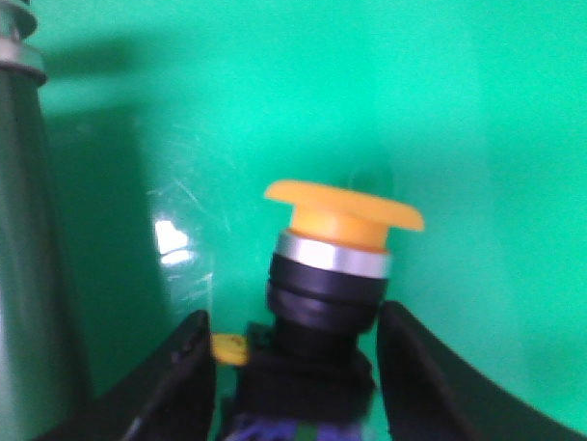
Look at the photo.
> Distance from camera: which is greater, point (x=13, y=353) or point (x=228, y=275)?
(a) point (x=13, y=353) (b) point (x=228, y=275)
(b) point (x=228, y=275)
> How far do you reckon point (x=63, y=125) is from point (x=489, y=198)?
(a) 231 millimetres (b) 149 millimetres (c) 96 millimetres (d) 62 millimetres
(b) 149 millimetres
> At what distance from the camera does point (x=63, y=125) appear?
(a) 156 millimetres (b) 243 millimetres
(a) 156 millimetres
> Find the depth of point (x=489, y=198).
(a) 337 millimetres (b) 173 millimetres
(b) 173 millimetres
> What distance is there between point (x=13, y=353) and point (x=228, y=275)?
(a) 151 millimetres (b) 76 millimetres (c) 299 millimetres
(b) 76 millimetres
